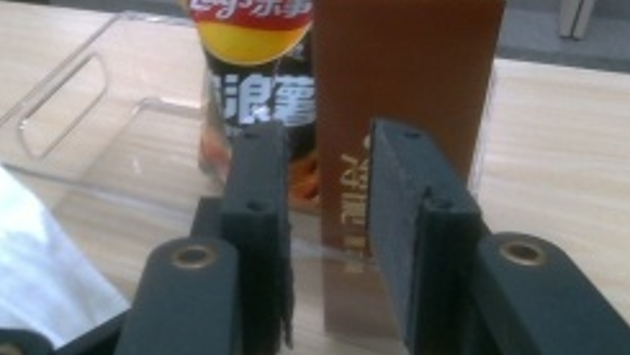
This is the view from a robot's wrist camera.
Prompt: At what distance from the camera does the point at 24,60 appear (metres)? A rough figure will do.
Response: Maybe 0.48 metres.

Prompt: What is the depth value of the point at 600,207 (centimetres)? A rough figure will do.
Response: Approximately 35 centimetres.

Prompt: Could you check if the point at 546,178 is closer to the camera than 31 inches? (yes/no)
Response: yes

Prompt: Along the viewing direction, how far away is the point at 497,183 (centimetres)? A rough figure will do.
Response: Maybe 36 centimetres.

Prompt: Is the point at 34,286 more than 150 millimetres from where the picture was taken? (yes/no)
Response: yes

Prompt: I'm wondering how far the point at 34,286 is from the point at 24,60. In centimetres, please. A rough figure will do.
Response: Roughly 32 centimetres in a straight line.

